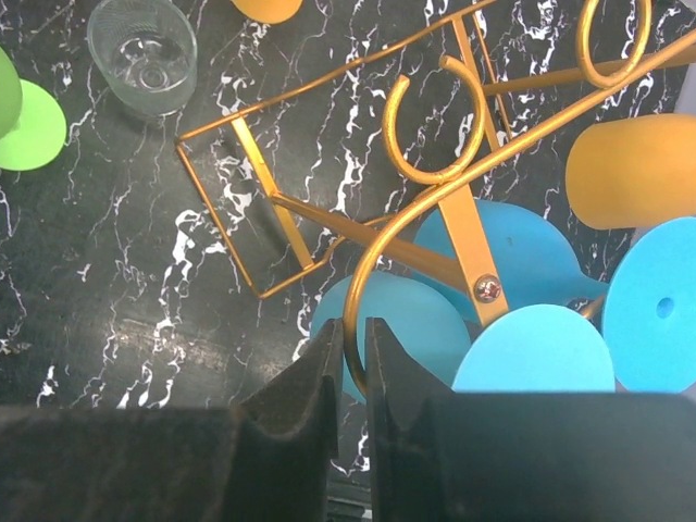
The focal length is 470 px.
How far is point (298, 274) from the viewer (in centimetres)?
47.6

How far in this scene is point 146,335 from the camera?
0.439 metres

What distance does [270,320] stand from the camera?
0.474 metres

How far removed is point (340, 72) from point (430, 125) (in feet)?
0.368

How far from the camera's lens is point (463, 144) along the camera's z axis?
1.727 ft

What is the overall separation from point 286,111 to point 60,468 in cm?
46.0

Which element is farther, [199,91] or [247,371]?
[247,371]

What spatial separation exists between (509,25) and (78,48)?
442 mm

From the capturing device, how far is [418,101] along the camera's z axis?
1.660 feet

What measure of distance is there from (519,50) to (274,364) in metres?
0.447

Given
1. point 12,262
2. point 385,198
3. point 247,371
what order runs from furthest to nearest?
1. point 385,198
2. point 247,371
3. point 12,262

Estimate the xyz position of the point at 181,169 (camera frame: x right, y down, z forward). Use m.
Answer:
(-0.153, -0.084, 0.438)

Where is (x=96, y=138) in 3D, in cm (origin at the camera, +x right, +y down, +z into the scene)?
(-21.9, -10.6, 41.4)

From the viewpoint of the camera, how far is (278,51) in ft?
1.499

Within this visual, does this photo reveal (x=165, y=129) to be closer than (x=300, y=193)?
Yes

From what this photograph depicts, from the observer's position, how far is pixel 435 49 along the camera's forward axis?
50.8 centimetres

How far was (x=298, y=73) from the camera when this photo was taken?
0.464 m

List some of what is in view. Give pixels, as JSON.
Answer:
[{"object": "gold wire wine glass rack", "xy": [468, 234]}]
